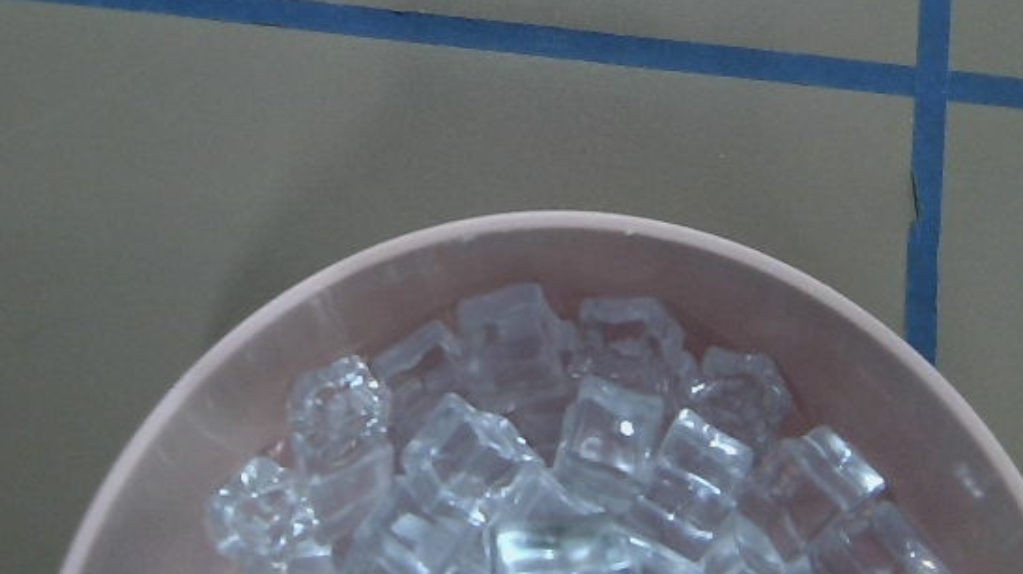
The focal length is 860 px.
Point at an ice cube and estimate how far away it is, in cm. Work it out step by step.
Position in the image: (612, 421)
Opposite edges: (590, 500), (624, 389)
Apparent span = √((624 - 590)² + (500 - 389)²) = 116 px
Actual span ≈ 2.7 cm
Distance from the camera = focal length × actual span / apparent span = 860 × 2.7 / 116 = 20.0 cm
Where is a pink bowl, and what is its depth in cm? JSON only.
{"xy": [143, 559], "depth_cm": 18.5}
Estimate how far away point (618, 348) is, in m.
0.217
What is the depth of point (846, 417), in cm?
20.4
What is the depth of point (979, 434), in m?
0.166
